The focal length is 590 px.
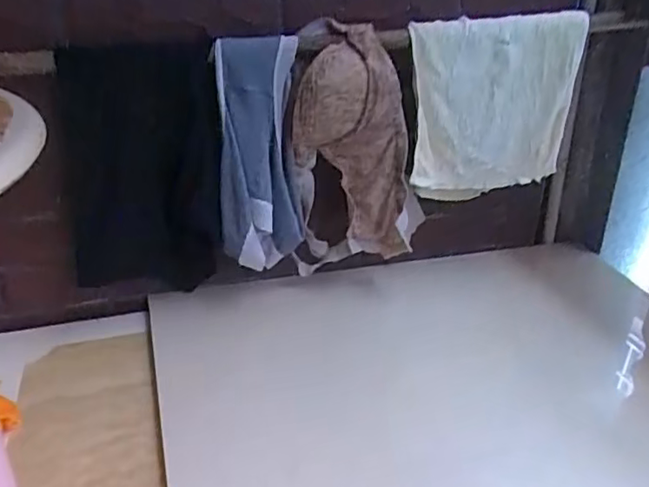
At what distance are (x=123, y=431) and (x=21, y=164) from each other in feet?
1.050

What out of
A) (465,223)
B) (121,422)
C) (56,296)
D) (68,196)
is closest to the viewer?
(121,422)

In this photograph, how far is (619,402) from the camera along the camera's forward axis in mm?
1011

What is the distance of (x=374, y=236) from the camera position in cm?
82.3

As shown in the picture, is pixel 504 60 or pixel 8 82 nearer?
pixel 8 82

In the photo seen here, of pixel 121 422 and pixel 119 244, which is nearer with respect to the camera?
pixel 121 422

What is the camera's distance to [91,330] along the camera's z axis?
0.773 m

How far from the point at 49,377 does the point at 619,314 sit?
2.872ft

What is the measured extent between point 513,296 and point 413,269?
18.6 centimetres

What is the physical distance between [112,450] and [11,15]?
1.353ft

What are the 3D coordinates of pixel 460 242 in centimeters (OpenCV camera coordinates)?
(23.3, -0.2, 101.3)

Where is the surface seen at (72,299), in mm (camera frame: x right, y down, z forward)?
(-336, 75, 792)

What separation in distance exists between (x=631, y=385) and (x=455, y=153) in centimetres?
52.0

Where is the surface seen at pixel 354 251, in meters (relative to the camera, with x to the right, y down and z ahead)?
(0.042, 0.012, 0.839)

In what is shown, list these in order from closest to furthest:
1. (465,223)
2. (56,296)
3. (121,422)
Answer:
1. (121,422)
2. (56,296)
3. (465,223)

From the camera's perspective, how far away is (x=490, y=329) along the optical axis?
1003mm

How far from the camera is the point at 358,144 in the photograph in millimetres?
766

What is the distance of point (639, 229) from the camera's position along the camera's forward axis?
1033 mm

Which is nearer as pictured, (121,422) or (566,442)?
(121,422)

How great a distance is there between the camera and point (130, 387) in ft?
2.181

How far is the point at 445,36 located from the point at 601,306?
1.764 feet

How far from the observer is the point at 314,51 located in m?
0.733

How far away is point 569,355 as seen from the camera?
102.1 centimetres
